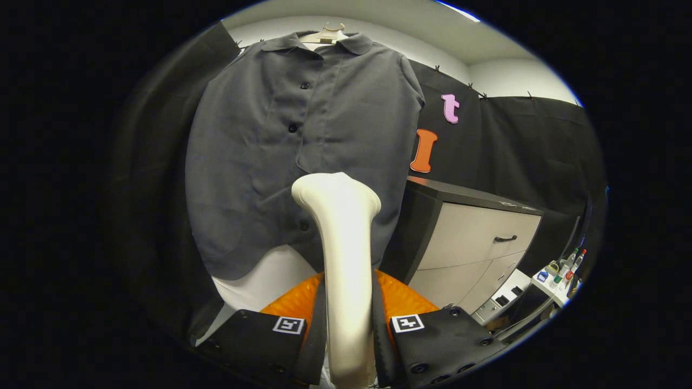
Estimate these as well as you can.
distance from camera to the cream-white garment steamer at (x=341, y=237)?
12.7 centimetres
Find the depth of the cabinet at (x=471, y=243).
31.4 centimetres
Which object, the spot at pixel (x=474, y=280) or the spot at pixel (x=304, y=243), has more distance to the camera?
the spot at pixel (x=474, y=280)
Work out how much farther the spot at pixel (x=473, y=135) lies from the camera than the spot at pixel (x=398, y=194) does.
81.8 centimetres
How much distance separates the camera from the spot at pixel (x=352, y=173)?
30.2 centimetres
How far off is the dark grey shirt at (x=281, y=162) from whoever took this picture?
27.3 centimetres
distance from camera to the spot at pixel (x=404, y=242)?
34.4 centimetres
